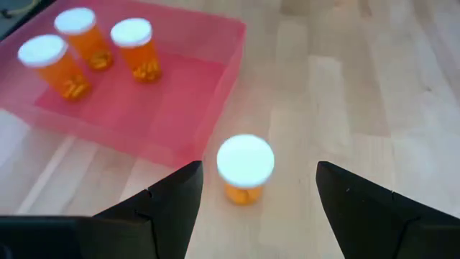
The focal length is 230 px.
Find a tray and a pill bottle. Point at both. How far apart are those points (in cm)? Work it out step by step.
Tray: pixel (152, 121), depth: about 28.6 cm
Pill bottle: pixel (44, 55), depth: about 24.9 cm
Gap across the image: about 12.7 cm
Depth gap = 28.6 - 24.9 = 3.7 cm
Distance = sqrt(gap across the image^2 + depth gap^2) = sqrt(12.7^2 + 3.7^2) = 13.2 cm
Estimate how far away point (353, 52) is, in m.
0.35
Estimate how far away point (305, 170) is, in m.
0.26
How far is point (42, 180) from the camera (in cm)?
24.4
